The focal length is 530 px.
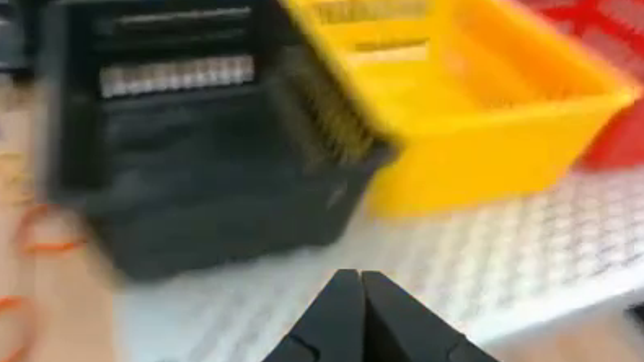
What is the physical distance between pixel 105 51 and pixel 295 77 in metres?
0.095

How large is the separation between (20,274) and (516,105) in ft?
1.103

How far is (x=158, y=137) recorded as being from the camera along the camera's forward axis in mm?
262

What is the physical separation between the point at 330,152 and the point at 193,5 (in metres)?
0.106

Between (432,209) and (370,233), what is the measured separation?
0.032 meters

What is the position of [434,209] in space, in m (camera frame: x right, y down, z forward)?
(0.049, 0.013, 0.231)

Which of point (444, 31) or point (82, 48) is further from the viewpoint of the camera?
point (444, 31)

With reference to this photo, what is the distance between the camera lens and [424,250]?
0.698 feet

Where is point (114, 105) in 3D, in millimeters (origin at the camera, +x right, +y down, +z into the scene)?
(-110, -40, 281)

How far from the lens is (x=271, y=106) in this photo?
29.1cm

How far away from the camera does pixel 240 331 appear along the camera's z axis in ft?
0.579

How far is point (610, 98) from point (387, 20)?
143mm

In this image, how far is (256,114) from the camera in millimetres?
283

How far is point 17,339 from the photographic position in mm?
318

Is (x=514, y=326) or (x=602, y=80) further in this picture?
(x=602, y=80)

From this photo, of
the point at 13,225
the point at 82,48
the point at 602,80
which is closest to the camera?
the point at 602,80

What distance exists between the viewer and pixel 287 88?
28.2 cm

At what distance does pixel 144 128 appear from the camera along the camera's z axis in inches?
10.50

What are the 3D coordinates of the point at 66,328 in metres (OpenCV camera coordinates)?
(-0.162, 0.093, 0.327)

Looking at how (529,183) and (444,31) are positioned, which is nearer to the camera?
(529,183)

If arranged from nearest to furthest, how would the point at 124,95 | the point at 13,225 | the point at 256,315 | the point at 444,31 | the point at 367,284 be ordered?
1. the point at 367,284
2. the point at 256,315
3. the point at 124,95
4. the point at 444,31
5. the point at 13,225

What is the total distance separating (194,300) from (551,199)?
0.166 meters

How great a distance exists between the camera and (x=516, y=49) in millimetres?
269
